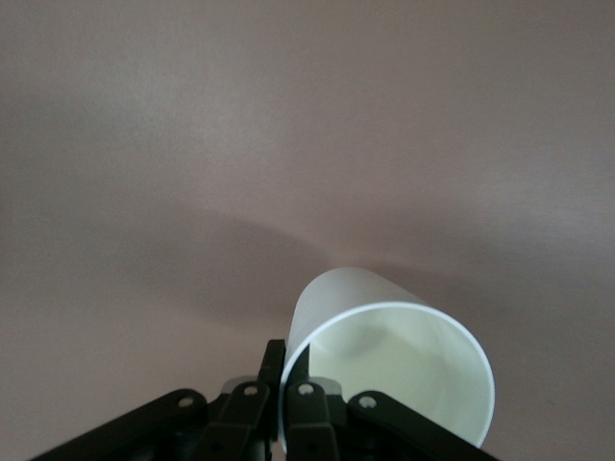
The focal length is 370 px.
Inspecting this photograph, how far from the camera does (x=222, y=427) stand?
95mm

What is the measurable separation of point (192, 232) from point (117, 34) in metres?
0.137

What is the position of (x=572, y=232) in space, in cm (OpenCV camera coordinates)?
(17.4, -0.1, 24.6)

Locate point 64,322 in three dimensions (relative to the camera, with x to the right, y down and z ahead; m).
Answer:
(-0.183, 0.065, 0.274)

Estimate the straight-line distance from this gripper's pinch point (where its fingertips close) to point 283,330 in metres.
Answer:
0.103

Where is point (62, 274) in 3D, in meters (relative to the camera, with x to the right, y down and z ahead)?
(-0.180, 0.029, 0.268)

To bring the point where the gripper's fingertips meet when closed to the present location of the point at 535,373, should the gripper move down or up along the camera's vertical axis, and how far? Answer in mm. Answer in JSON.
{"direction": "down", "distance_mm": 37}

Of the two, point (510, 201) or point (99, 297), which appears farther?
point (99, 297)

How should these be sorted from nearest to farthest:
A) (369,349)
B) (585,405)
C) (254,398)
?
(254,398) → (369,349) → (585,405)

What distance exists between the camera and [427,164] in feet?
0.797

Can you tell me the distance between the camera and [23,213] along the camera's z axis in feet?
0.859

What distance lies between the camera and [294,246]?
256 mm

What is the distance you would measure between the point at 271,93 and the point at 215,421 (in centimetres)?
19.9

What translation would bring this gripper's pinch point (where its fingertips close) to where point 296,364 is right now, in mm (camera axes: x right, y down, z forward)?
(5, -14, -26)

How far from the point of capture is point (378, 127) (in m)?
0.240

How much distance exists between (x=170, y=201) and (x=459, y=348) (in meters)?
0.200

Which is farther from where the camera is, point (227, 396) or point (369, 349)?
point (369, 349)

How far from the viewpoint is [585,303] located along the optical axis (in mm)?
253

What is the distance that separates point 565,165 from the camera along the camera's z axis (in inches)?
9.40

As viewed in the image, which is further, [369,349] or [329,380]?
[369,349]

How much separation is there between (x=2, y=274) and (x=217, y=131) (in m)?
0.193

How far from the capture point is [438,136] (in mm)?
240

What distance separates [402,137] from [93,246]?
226 millimetres

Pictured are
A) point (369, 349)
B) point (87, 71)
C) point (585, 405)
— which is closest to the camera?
point (369, 349)

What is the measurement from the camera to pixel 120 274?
0.266m

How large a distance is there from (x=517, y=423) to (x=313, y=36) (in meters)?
0.305

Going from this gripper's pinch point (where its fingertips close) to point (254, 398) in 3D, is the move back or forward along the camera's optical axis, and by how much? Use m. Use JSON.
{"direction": "back", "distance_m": 0.048}
